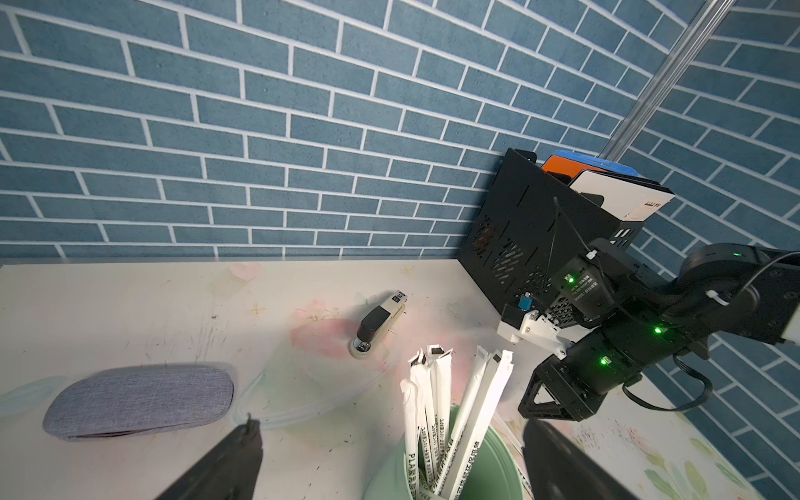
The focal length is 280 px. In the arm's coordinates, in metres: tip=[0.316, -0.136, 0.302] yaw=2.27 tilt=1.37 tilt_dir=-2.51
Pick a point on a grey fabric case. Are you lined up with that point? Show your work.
Grey fabric case: at (137, 400)
Spot straight below the gripper: below the picture
Offset right in the picture ~ -0.209 m
Offset up in the picture ~ 0.112 m
Picture right, in the arm's axes = (cos(yaw), sin(yaw)) = (cos(2.27), sin(2.27)) = (-0.644, 0.765)
Picture up, in the arm's axes = (-sin(yaw), cos(yaw)) = (-0.765, -0.644)
Move = offset right * picture right + offset up * picture up = -0.209 * (-0.644, 0.765) + 0.112 * (-0.765, -0.644) = (0.049, -0.232) m
New position = tip + move = (0.316, -0.136) + (0.049, -0.232) = (0.365, -0.368) m
Length of the move = sqrt(0.049**2 + (-0.232)**2) = 0.237 m
Lined up (within 0.02 m)? 0.237 >= 0.02, so no
